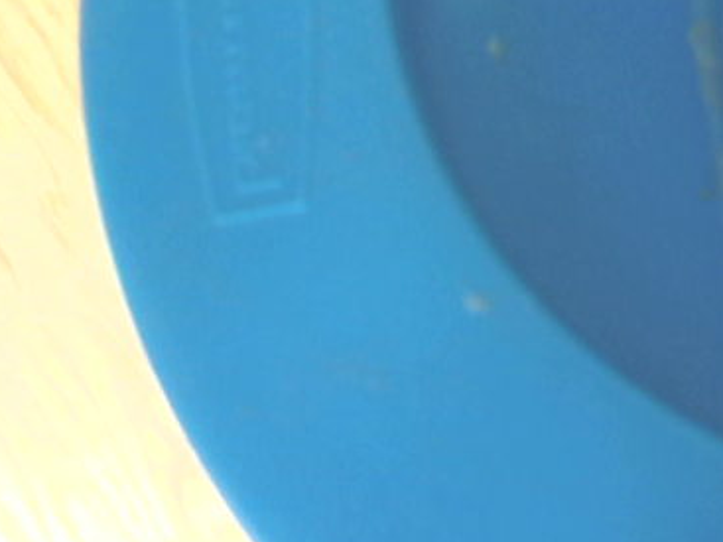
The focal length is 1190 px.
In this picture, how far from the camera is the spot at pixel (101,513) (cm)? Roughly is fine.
48 cm.
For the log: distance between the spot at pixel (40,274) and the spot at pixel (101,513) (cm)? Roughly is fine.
11 cm.
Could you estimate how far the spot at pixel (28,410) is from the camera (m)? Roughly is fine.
0.45 m.
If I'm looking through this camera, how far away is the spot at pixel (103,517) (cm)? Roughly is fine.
48 cm.
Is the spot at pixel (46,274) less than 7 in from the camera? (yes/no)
No.
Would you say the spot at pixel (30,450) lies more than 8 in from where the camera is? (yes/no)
Yes.
